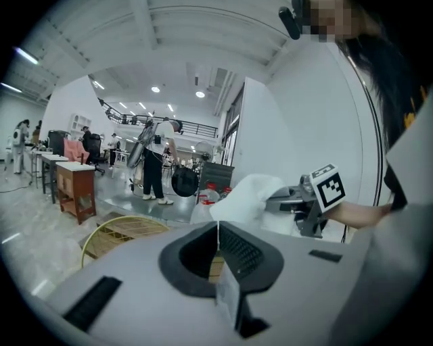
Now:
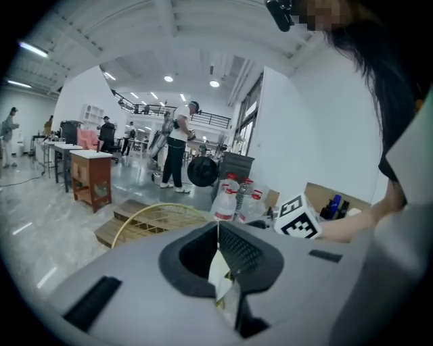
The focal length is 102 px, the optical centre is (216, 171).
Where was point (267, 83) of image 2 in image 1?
[248, 93]
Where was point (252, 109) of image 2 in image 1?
[235, 119]
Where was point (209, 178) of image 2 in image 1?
[191, 188]
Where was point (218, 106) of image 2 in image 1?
[205, 116]
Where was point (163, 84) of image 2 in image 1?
[150, 94]
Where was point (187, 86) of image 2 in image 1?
[174, 97]
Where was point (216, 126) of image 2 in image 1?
[203, 136]
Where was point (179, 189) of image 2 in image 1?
[162, 201]
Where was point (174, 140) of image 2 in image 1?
[151, 153]
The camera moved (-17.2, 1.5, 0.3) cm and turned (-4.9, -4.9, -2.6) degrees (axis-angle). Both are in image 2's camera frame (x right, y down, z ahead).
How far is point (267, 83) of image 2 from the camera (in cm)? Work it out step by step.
Match in image 1: (248, 93)
Lens distortion: too large to triangulate
Estimated depth ≈ 190.6 cm
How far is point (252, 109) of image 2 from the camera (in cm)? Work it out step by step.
Match in image 1: (235, 119)
Lens distortion: too large to triangulate
Estimated depth ≈ 365.8 cm
